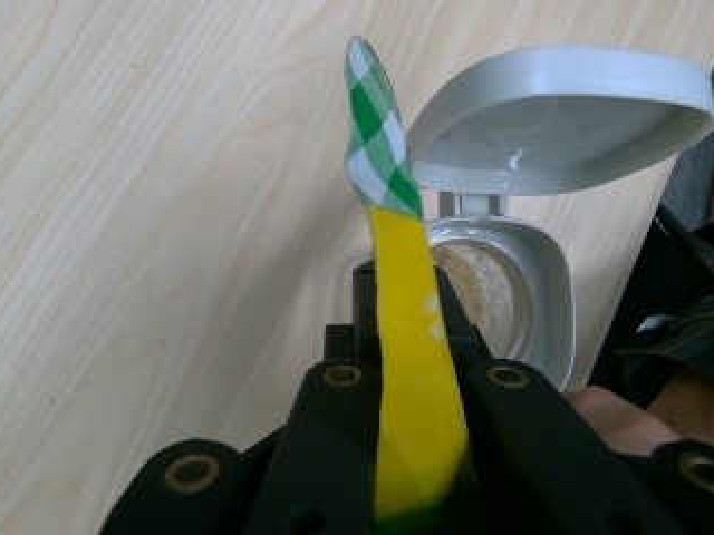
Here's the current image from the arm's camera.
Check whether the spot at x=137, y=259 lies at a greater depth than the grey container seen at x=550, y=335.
Yes
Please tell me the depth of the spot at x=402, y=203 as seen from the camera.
About 9.3cm
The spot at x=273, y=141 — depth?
About 27.2cm
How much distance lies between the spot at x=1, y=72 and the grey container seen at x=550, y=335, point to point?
About 29.6cm
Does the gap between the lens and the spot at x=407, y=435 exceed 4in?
No
